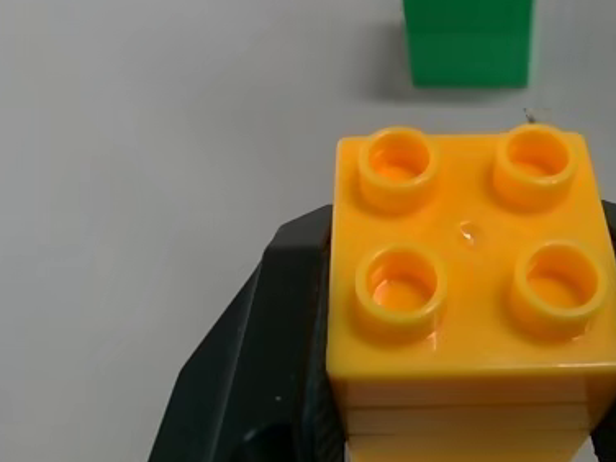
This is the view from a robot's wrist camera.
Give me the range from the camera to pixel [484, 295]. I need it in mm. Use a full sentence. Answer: Measured from the camera, pixel [484, 295] is 69 millimetres away.
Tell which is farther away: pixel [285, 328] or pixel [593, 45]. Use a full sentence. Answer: Of the pair pixel [285, 328] and pixel [593, 45], the one farther out is pixel [593, 45].
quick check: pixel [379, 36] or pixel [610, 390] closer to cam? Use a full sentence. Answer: Of pixel [379, 36] and pixel [610, 390], the one in front from the camera's view is pixel [610, 390].
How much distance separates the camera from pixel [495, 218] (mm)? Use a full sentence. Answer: The distance between the lens and pixel [495, 218] is 74 millimetres.
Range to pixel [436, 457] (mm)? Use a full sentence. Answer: In camera coordinates, pixel [436, 457] has a depth of 84 millimetres.
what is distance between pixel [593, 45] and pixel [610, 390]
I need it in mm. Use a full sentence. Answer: The distance of pixel [593, 45] from pixel [610, 390] is about 125 millimetres.
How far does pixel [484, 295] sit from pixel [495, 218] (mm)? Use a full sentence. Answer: The distance of pixel [495, 218] from pixel [484, 295] is about 11 millimetres.
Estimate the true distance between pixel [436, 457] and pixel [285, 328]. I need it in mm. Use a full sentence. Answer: In the real scene, pixel [436, 457] and pixel [285, 328] are separated by 32 millimetres, point to point.
